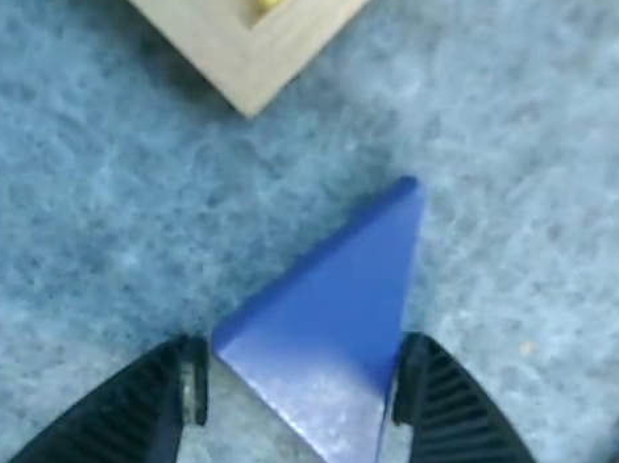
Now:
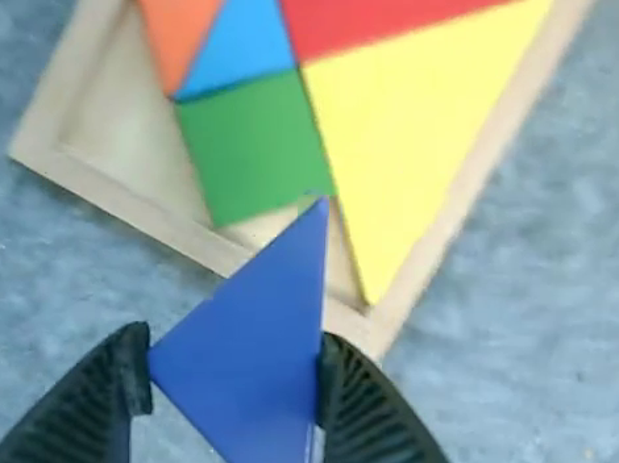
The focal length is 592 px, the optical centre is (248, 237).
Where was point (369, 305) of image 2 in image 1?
[267, 14]
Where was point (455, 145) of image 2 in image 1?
out of view
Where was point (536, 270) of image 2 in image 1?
[554, 43]
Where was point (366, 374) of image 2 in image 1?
on the gripper
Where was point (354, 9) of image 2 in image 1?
out of view
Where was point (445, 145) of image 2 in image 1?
out of view
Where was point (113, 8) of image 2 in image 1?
out of view
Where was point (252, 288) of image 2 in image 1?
moved
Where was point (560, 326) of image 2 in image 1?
[555, 150]
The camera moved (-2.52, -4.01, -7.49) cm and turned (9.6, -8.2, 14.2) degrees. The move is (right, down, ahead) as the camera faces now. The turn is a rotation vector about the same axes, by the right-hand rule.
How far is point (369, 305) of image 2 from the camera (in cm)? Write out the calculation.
Same point in image 1: (267, 14)
Lens distortion: small
With the camera's turn undone = (267, 14) rotated by (-9.6, 8.2, -14.2) degrees = (308, 111)
Shift in y = 111 - 305 = -194 px
Pixels from centre = 111 - 237 = -126 px
Depth = (focal length · move down - pixels from centre · move ahead) / shift = (592 · (-4.01) - (-126) · (-7.49)) / (-194) = (-2373.92 - 943.74) / (-194) = -3317.66 / (-194) = 17.1 cm
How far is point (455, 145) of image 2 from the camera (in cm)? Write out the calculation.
Same point in image 1: out of view, so can't triangulate
Depth by eye ≈ 16.3 cm
